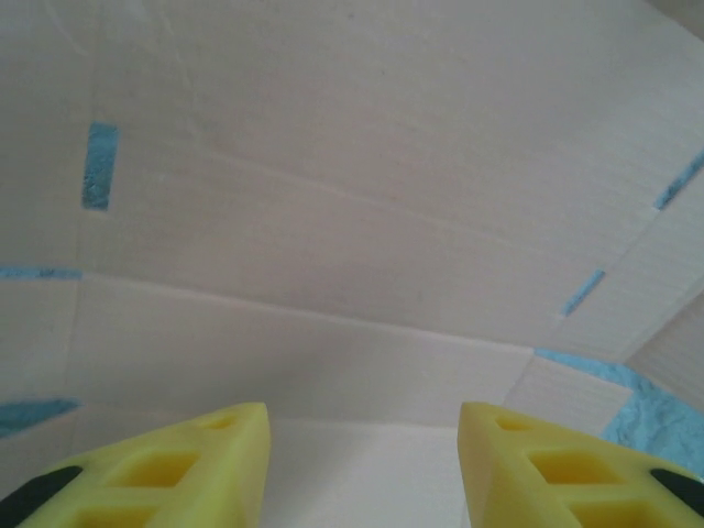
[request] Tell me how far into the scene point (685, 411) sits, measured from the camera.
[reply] I'd say 27.3 centimetres.
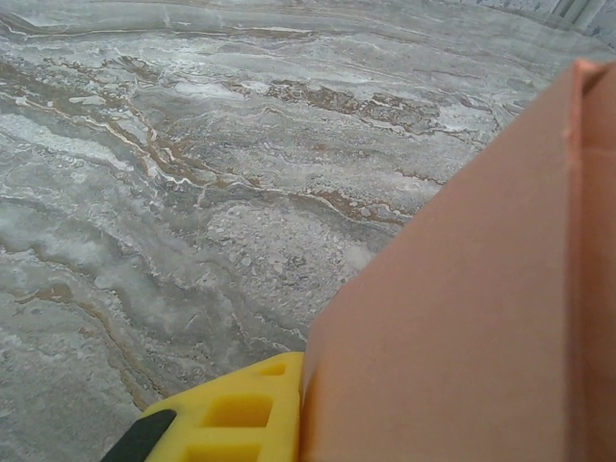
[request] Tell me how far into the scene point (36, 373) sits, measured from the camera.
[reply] I'd say 11.0 centimetres.
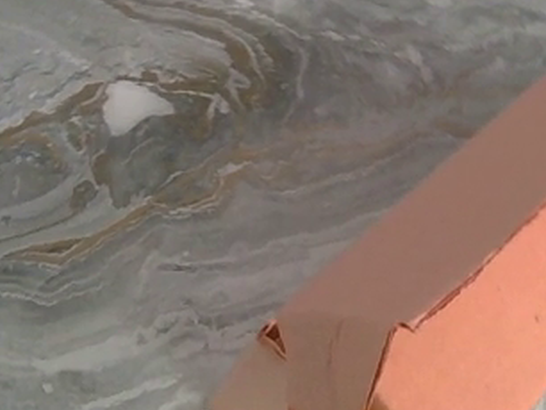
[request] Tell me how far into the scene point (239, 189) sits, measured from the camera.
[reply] I'd say 22.8 centimetres.
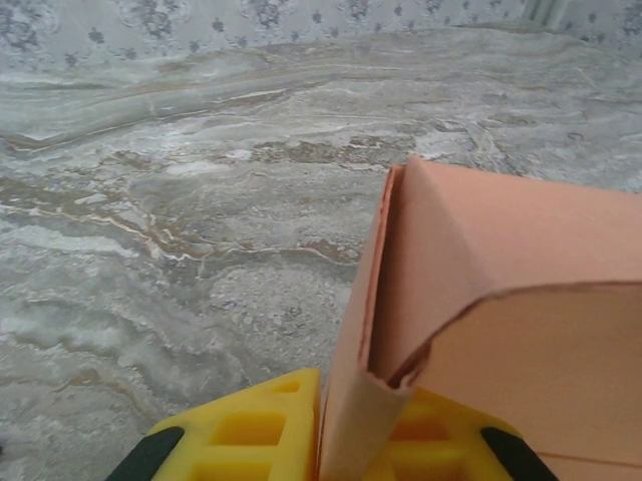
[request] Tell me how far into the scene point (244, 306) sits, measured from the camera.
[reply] I'd say 18.0 centimetres.
